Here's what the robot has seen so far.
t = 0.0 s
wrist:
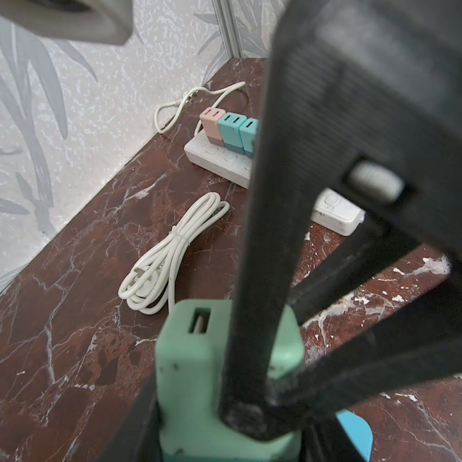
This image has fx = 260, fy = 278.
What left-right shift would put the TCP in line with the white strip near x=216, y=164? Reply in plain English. Measured sideways from the fingers, the position of the white strip near x=216, y=164 is 2.7 centimetres left.
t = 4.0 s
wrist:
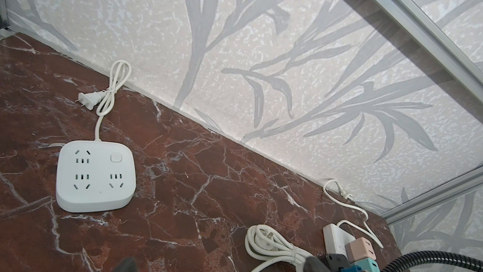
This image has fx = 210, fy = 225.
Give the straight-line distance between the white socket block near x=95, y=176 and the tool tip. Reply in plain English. The white socket block near x=95, y=176 is located 27.0 centimetres from the end effector's fingertips.
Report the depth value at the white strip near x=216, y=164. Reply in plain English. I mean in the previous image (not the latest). The white strip near x=216, y=164 appears at a camera distance of 39.9 centimetres.
